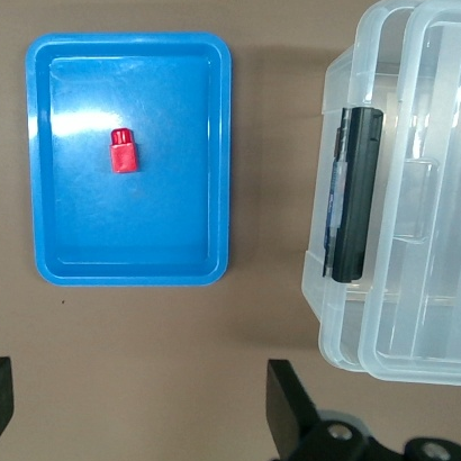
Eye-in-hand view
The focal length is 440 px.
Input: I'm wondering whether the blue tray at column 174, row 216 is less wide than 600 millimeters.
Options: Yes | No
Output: Yes
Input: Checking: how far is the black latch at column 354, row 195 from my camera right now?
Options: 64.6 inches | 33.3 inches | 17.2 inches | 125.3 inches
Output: 17.2 inches
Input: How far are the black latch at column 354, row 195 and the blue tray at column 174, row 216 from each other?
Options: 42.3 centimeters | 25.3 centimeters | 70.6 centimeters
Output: 25.3 centimeters
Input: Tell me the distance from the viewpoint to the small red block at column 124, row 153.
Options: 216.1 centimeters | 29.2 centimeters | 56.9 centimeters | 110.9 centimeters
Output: 56.9 centimeters
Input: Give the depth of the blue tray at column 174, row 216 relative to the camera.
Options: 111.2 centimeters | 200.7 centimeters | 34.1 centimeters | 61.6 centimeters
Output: 61.6 centimeters
